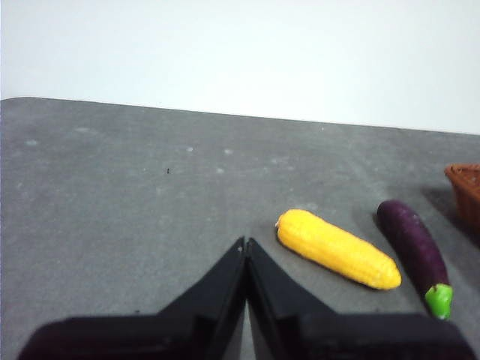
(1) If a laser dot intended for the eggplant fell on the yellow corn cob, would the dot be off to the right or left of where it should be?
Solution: left
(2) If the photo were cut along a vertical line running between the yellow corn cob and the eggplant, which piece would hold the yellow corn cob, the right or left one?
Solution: left
